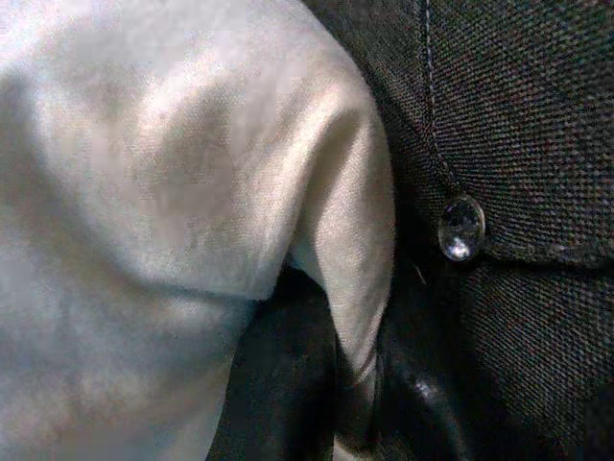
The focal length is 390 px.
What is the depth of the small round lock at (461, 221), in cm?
7.3
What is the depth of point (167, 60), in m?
0.061
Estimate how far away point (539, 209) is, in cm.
6.0
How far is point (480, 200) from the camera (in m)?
0.068
